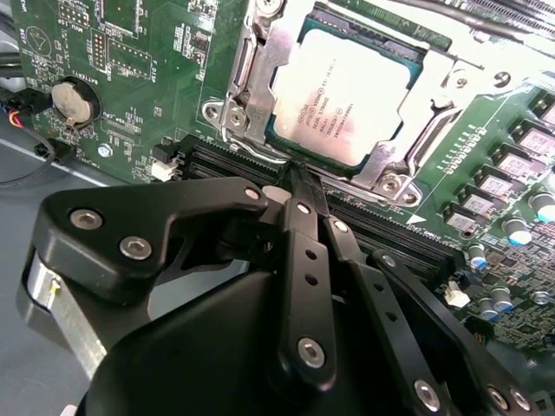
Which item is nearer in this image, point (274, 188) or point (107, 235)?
point (107, 235)

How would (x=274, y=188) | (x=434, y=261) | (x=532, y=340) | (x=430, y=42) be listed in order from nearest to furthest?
(x=430, y=42) < (x=274, y=188) < (x=434, y=261) < (x=532, y=340)

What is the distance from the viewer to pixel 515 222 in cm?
14.3

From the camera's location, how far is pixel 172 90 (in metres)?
0.150

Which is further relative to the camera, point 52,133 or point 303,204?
point 52,133

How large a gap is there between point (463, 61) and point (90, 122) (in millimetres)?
166

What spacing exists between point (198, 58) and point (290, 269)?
9.9cm

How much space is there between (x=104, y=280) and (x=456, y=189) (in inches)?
5.33

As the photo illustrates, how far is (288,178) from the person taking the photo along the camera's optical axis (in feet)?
0.476

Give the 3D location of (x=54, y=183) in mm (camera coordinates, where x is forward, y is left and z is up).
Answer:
(180, 117, 12)

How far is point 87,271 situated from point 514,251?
0.170 m

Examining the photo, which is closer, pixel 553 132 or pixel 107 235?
pixel 107 235

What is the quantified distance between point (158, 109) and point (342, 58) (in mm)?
88

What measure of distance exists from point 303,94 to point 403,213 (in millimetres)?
73

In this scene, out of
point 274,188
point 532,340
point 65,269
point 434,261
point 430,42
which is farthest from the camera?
point 532,340

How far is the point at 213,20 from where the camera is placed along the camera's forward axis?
128mm

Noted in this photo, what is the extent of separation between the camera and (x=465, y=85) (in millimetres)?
115

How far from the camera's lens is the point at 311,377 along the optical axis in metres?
0.060

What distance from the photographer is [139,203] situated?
0.085m

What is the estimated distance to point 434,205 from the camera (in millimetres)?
151

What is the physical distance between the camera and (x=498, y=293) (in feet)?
0.550

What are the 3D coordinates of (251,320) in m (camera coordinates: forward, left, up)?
(0.075, 0.006, -0.025)

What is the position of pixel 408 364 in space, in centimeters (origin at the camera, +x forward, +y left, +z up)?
(7.2, -2.8, -3.4)
